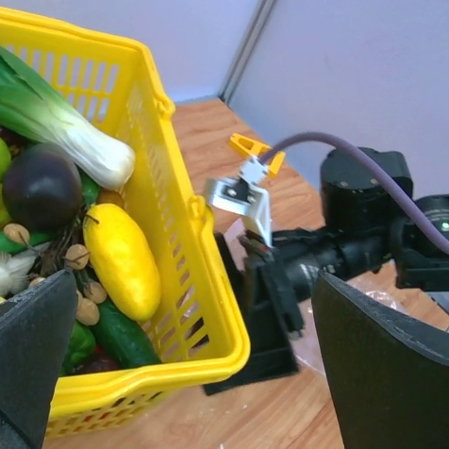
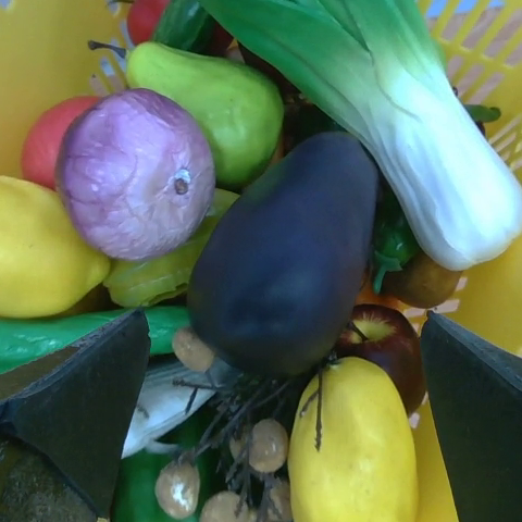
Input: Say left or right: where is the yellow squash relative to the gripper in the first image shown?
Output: left
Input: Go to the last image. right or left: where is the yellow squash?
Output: right
